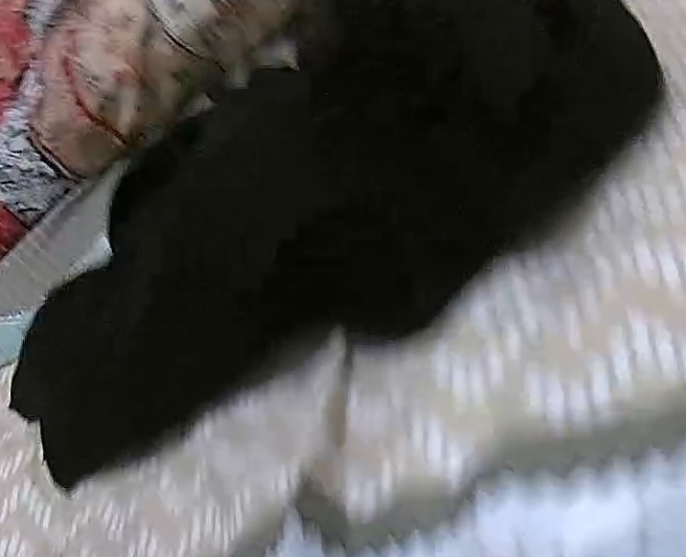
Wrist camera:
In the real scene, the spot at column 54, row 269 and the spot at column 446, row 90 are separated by 492 millimeters, point to point.
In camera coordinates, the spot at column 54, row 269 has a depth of 675 millimeters.
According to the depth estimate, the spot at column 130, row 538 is 313 millimeters from the camera.
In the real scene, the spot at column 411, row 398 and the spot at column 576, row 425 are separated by 69 millimeters, point to point.
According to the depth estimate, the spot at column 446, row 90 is 287 millimeters from the camera.
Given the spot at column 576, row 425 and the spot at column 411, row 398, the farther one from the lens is the spot at column 411, row 398.
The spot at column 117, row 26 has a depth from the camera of 736 millimeters.
